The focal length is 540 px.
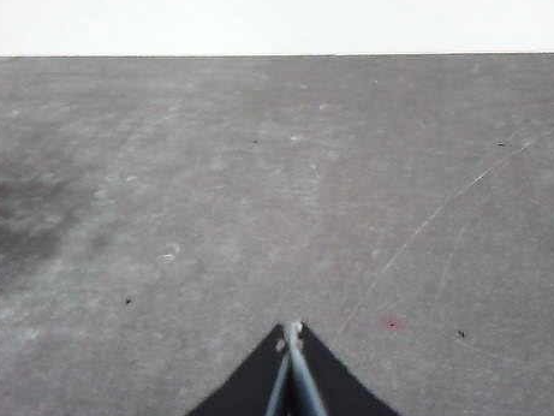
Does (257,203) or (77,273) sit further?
(257,203)

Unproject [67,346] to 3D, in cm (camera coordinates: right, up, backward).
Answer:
(-11.5, -7.7, -30.0)

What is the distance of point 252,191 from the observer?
43.7 centimetres

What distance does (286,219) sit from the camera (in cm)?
39.7

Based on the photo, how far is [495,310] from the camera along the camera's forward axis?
0.30 m

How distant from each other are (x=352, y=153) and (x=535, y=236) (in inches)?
6.97

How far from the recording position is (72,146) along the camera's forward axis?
0.54 meters

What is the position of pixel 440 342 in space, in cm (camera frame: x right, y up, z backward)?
(8.7, -7.1, -28.4)

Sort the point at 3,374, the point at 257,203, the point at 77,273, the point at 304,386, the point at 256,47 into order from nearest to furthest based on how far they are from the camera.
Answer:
the point at 304,386, the point at 3,374, the point at 77,273, the point at 257,203, the point at 256,47

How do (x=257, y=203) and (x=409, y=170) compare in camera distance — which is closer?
(x=257, y=203)

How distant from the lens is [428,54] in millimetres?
722

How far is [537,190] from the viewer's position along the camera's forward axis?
408 millimetres

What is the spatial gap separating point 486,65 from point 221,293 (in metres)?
0.50

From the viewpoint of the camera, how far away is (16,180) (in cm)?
47.7

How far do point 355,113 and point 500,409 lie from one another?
373mm

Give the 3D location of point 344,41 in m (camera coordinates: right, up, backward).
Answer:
(0.091, 0.223, -0.738)

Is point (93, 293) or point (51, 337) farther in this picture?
point (93, 293)

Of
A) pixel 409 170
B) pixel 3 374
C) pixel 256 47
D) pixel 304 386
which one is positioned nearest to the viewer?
pixel 304 386

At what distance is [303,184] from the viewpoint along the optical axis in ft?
1.45

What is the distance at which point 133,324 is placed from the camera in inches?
12.27

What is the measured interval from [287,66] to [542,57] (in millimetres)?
320

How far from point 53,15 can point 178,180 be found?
47.7cm

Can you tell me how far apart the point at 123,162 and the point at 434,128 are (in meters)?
0.29
